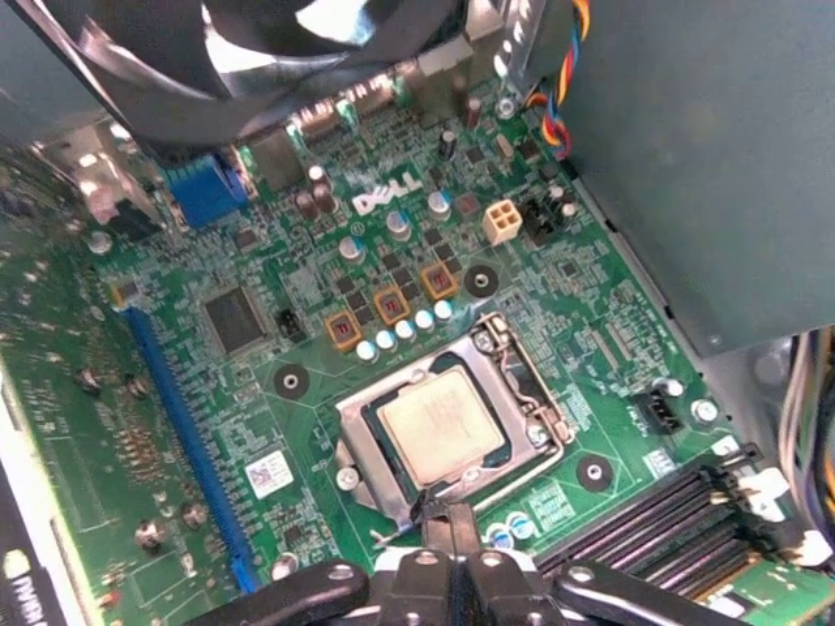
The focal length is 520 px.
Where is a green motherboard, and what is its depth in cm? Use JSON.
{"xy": [248, 299], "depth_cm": 18.5}
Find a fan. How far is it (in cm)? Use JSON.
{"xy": [198, 74], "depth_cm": 12.7}
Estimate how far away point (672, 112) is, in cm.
14.5
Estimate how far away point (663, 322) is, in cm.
18.6
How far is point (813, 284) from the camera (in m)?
0.130
